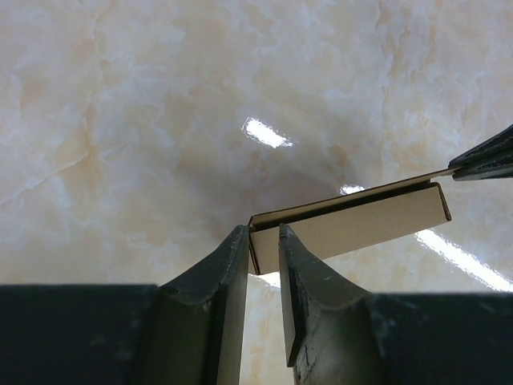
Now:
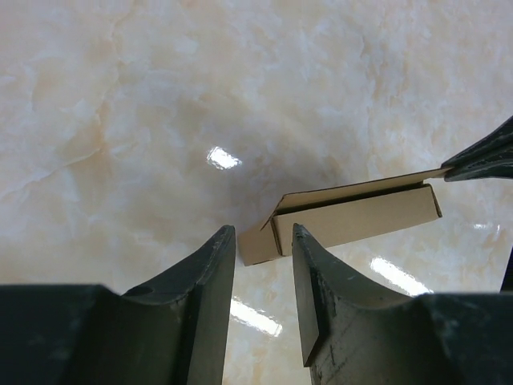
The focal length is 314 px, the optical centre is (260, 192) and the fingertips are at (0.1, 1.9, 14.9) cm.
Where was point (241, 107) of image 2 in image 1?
[234, 98]
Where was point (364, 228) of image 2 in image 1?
[355, 238]
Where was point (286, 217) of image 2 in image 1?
[261, 233]
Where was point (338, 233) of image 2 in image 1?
[325, 246]
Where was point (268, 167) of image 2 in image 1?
[265, 161]
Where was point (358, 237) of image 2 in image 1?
[349, 248]
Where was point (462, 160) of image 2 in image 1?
[471, 159]
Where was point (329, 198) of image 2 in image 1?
[312, 209]
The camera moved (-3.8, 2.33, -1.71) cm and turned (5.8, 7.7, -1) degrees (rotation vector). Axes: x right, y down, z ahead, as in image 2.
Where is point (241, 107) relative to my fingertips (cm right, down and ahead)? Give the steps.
Same point in image 1: (234, 98)
Lens distortion: small
Without the rotation = (234, 98) rotated by (-5.8, -7.7, 1) degrees = (193, 129)
Parallax in x = 193 - 241 = -48 px
Pixels from centre = 193 - 260 = -67 px
Depth = (focal length × move right - pixels from centre × move ahead) / parallax = (314 × (-3.8) - (-67) × (-1.71)) / (-48) = (-1193.2 - 114.57) / (-48) = -1307.77 / (-48) = 27.2 cm
Right of the camera = (x - centre x) × depth / focal length = (241 - 260) × 27.2 / 314 = -1.6 cm
Down from the camera = (y - centre y) × depth / focal length = (107 - 192) × 27.2 / 314 = -7.4 cm
Offset = (right, down, depth) - fingertips = (-1.6, -7.4, 27.2) - (0.1, 1.9, 14.9) = (-1.7, -9.3, 12.3) cm
If I closed now, would that point be between the fingertips? no
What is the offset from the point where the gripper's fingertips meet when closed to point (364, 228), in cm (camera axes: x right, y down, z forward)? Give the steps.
Same point in image 1: (355, 238)
Lens distortion: small
Without the rotation = (355, 238) rotated by (-5.8, -7.7, 1) degrees = (311, 270)
Parallax in x = 311 - 364 = -53 px
Pixels from centre = 311 - 260 = 51 px
Depth = (focal length × move right - pixels from centre × move ahead) / parallax = (314 × (-3.8) - 51 × (-1.71)) / (-53) = (-1193.2 - (-87.21)) / (-53) = -1105.99 / (-53) = 20.9 cm
Right of the camera = (x - centre x) × depth / focal length = (364 - 260) × 20.9 / 314 = 6.9 cm
Down from the camera = (y - centre y) × depth / focal length = (228 - 192) × 20.9 / 314 = 2.4 cm
Offset = (right, down, depth) - fingertips = (6.9, 2.4, 20.9) - (0.1, 1.9, 14.9) = (6.8, 0.5, 6.0) cm
If I closed now, would that point be between the fingertips? no
